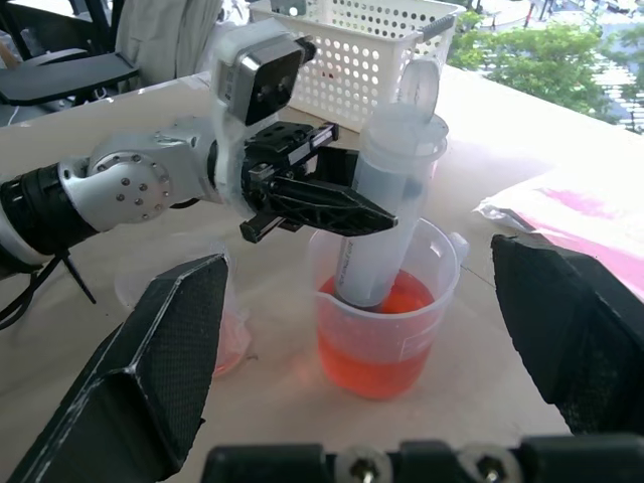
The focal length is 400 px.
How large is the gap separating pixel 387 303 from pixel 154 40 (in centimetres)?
125.6

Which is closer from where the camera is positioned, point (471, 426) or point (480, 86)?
point (471, 426)

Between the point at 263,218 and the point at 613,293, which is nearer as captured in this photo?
the point at 613,293

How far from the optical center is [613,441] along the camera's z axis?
0.043m

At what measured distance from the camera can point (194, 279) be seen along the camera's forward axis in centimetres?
8.1

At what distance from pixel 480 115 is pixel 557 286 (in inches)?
22.30

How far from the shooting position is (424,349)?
0.810 feet

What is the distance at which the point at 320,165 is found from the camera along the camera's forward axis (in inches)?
10.06

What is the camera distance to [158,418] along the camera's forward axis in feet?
0.210

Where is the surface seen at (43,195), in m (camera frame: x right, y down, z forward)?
(-0.174, -0.029, 0.251)

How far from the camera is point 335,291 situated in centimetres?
26.4

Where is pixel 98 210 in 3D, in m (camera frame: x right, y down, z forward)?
(-0.143, -0.020, 0.259)

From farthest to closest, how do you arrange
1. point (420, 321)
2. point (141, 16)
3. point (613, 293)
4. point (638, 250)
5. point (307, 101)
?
point (141, 16) → point (307, 101) → point (638, 250) → point (420, 321) → point (613, 293)

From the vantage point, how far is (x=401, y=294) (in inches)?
10.63

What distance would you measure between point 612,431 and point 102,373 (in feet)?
0.271

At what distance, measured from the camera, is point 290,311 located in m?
0.328

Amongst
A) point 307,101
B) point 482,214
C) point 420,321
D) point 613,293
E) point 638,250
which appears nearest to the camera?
point 613,293

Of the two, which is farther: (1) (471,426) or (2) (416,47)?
(2) (416,47)

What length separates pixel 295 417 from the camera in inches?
10.55

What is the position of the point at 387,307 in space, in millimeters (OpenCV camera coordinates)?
(49, 45, 267)

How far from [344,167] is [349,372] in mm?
132

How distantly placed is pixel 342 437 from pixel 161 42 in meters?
1.273

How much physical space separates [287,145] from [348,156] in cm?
4.0
